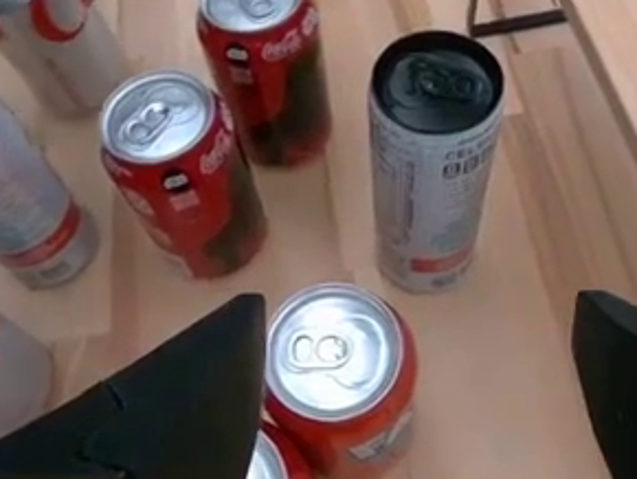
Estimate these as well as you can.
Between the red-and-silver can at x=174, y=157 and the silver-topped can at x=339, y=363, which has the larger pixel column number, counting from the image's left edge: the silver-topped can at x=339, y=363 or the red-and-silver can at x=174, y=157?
the silver-topped can

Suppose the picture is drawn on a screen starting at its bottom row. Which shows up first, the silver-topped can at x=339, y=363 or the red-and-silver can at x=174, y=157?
the silver-topped can

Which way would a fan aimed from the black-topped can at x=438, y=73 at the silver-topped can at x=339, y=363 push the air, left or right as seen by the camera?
left

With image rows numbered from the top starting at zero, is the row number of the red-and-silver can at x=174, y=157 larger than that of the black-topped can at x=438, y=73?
yes

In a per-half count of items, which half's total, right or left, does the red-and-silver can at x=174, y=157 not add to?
right

